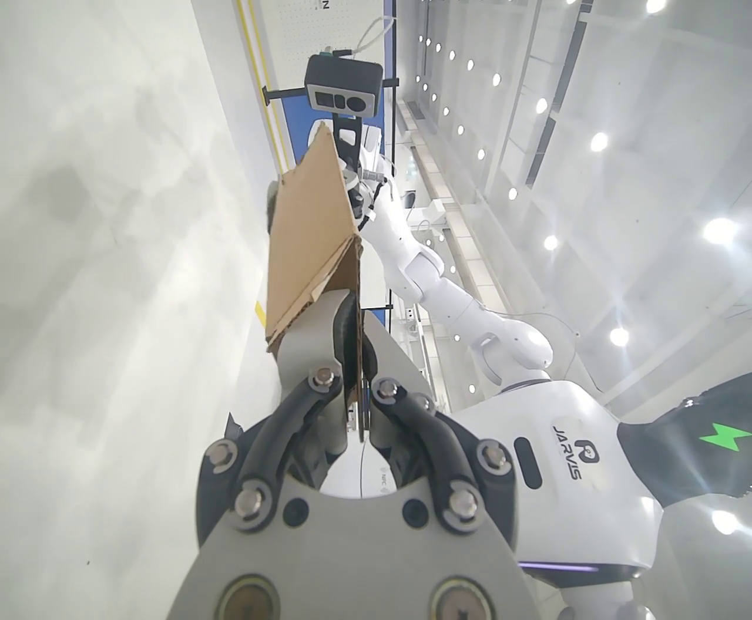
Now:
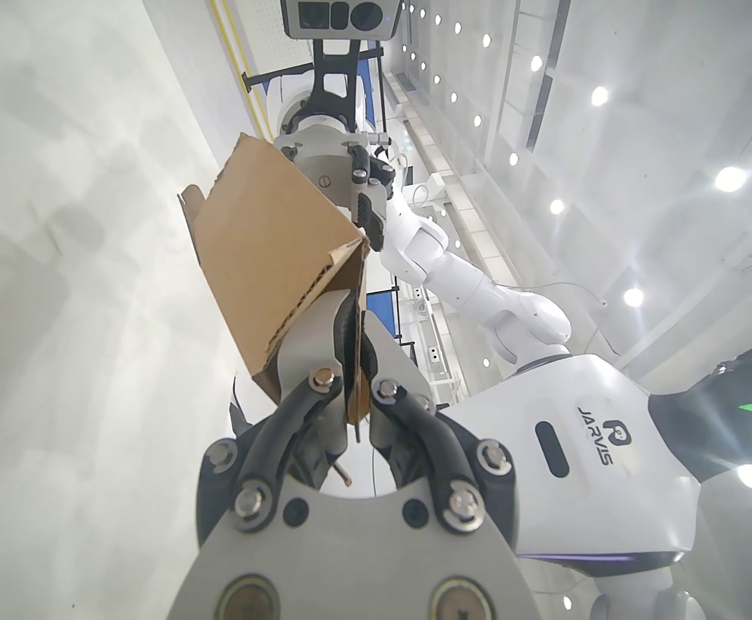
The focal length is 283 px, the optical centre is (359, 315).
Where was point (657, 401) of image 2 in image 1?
[626, 429]
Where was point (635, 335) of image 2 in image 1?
[620, 374]
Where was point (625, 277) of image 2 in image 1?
[612, 316]
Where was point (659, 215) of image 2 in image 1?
[647, 259]
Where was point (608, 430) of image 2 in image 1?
[579, 448]
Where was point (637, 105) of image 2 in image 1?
[634, 154]
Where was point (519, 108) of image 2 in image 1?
[521, 146]
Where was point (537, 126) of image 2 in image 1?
[537, 165]
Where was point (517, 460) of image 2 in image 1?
hidden
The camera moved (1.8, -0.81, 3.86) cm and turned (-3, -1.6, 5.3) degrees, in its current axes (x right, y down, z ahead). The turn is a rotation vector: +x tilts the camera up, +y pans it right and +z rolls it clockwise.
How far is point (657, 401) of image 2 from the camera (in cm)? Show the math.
Same point in image 1: (626, 429)
Lens distortion: too large to triangulate
Estimated depth ≈ 37.3 cm
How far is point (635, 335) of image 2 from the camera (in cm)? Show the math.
Same point in image 1: (620, 374)
Lens distortion: too large to triangulate
Estimated depth ≈ 321.8 cm
